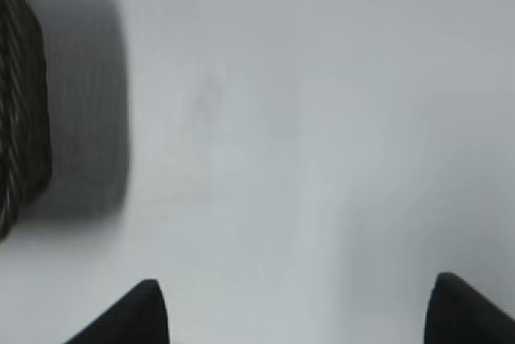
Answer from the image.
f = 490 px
[INFO] end effector approach distance the woven basket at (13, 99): 8 inches.
[INFO] horizontal and vertical TCP correction for the woven basket: 7 inches left; 1 inch up.
